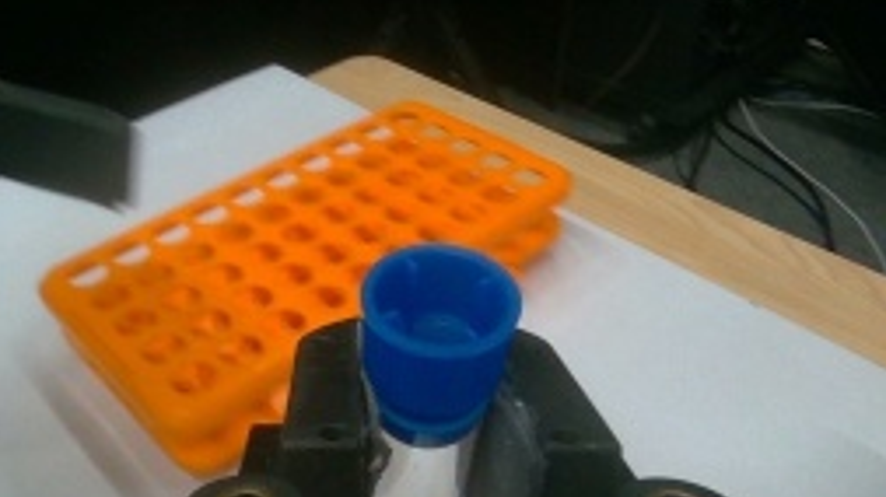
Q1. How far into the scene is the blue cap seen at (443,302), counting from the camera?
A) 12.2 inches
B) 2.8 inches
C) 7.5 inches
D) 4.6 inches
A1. B) 2.8 inches

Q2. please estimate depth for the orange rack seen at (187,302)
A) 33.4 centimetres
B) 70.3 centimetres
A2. A) 33.4 centimetres

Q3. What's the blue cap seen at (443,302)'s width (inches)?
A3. 0.5 inches

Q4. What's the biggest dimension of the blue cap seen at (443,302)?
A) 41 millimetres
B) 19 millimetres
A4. B) 19 millimetres

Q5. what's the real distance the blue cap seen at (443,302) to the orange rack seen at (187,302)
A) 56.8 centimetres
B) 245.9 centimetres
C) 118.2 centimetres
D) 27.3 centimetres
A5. D) 27.3 centimetres

